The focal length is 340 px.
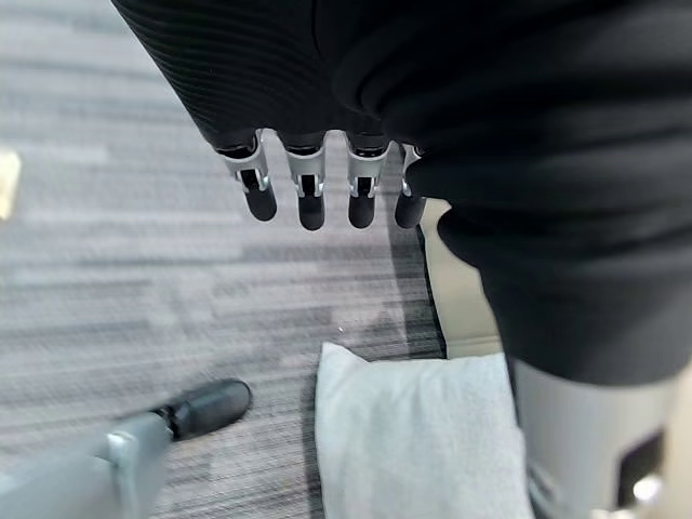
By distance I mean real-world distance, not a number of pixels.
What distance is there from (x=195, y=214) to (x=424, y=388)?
0.49 metres

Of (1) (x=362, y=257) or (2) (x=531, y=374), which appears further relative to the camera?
(1) (x=362, y=257)

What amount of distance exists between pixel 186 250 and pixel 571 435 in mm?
625

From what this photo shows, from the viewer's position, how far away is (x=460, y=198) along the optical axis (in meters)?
0.06

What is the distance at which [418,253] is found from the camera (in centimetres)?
70.4

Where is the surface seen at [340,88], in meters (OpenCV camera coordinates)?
(-0.003, -0.041, 0.072)

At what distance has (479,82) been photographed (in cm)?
5.1

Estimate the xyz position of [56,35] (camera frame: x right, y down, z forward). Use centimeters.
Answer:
(-57.1, -47.0, 64.1)

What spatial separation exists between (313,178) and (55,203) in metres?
0.62

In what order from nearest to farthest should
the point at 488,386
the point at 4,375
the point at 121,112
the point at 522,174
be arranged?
the point at 522,174
the point at 488,386
the point at 4,375
the point at 121,112

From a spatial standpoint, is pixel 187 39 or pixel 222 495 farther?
pixel 222 495

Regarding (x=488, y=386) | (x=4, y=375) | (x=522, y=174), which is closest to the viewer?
(x=522, y=174)

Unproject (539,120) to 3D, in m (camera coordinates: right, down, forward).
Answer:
(0.026, -0.022, 0.048)

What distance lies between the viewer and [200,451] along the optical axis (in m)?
0.51

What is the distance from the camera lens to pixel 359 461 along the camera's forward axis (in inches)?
17.65

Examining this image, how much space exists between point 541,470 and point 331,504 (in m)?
0.50

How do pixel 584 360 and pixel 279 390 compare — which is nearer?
pixel 584 360

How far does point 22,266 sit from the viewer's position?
0.52m

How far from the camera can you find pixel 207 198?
2.049ft

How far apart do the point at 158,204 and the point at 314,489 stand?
0.54m

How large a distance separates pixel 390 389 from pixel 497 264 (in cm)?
40.5

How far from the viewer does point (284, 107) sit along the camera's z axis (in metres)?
0.09

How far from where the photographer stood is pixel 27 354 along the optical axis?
49.5 cm
